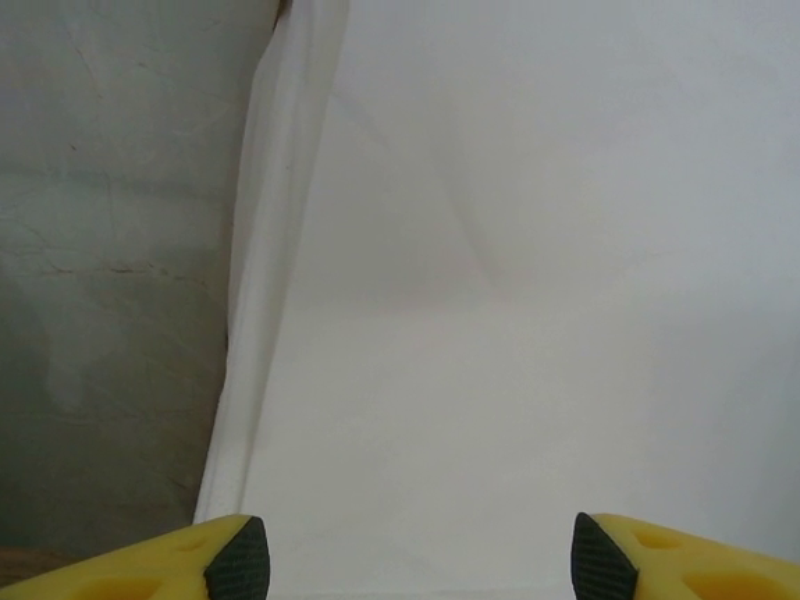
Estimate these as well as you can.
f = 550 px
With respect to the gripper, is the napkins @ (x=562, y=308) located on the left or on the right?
right
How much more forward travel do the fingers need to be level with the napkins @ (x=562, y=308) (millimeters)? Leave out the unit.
58
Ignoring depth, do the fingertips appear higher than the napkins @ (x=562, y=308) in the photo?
no
